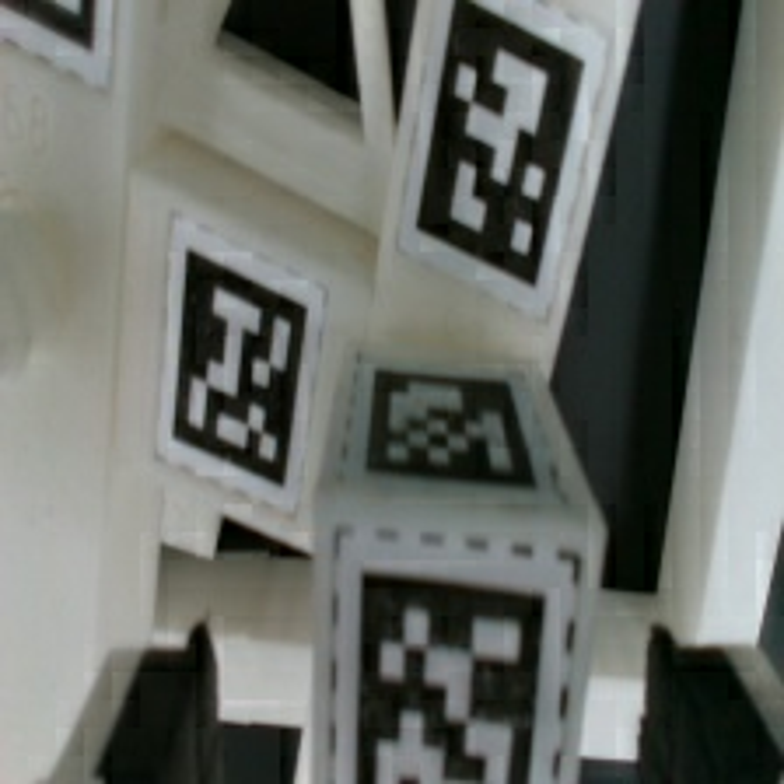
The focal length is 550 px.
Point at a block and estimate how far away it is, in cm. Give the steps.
Pixel: (78, 36)
Opposite edges: (15, 43), (110, 43)
Span in the image = 110 - 15 = 95 px
Physical span ~ 1.5 cm
Depth = focal length * physical span / span in the image = 550 * 1.5 / 95 = 8.7 cm
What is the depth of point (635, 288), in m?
0.186
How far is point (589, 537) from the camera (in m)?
0.062
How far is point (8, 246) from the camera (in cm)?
8.4
